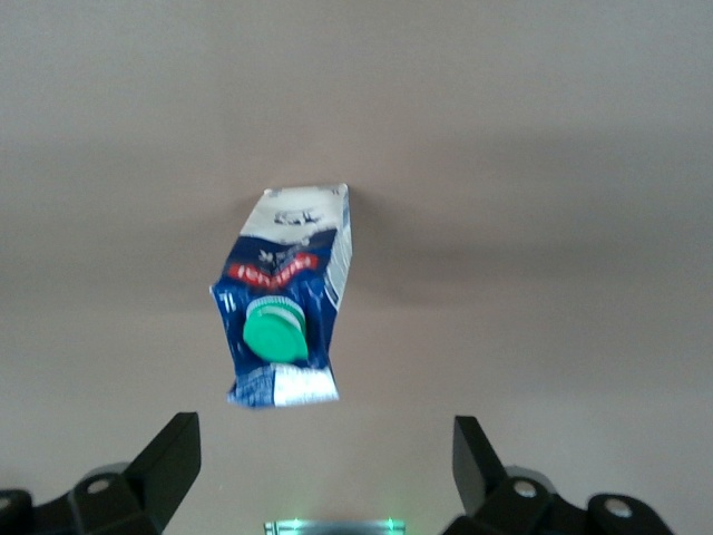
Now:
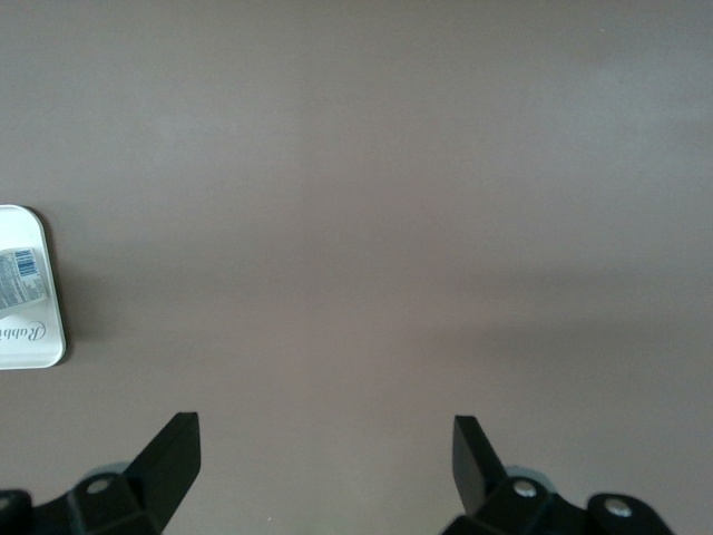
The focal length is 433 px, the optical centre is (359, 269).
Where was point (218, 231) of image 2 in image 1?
[101, 155]
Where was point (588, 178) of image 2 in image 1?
[656, 79]
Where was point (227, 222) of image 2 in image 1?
[112, 142]
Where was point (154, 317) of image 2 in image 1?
[34, 273]
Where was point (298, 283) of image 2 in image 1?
[224, 230]
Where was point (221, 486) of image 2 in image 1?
hidden
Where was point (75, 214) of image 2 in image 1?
out of view
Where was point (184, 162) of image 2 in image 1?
[23, 41]
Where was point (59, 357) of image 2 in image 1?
out of view
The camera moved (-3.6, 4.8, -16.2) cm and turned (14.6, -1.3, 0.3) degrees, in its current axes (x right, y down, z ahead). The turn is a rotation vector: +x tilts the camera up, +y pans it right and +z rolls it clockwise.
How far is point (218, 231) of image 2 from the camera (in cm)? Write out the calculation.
Same point in image 1: (101, 155)
Lens distortion: small
With the camera's turn undone = (101, 155) rotated by (-14.6, 1.3, -0.3) degrees = (122, 270)
Disparity in x = 122 − 218 = -96 px
Pixels from centre = 122 − 359 = -237 px
Depth = (focal length × move right − pixels from centre × move ahead) / disparity = (433 × (-3.6) − (-237) × (-16.2)) / (-96) = (-1558.8 − 3839.4) / (-96) = -5398.2 / (-96) = 56.2 cm
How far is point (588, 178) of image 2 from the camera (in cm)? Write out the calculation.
Same point in image 1: (656, 79)
Lens distortion: small
With the camera's turn undone = (656, 79) rotated by (-14.6, 1.3, -0.3) degrees = (647, 196)
Disparity in x = 647 − 588 = 59 px
Pixels from centre = 647 − 359 = 288 px
Depth = (focal length × move right − pixels from centre × move ahead) / disparity = (433 × (-3.6) − 288 × (-16.2)) / 59 = (-1558.8 − (-4665.6)) / 59 = 3106.8 / 59 = 52.7 cm
